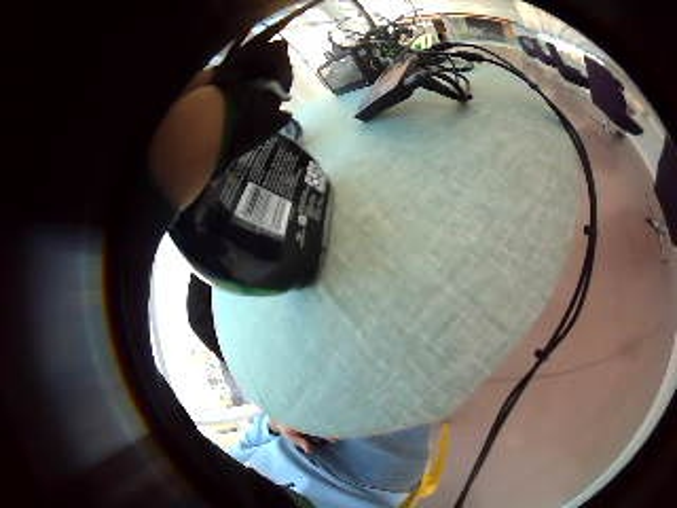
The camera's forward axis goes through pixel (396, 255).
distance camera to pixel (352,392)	9.0 cm
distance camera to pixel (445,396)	7.3 cm
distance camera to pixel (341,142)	17.1 cm
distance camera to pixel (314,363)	10.5 cm
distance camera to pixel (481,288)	8.5 cm
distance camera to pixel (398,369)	8.6 cm
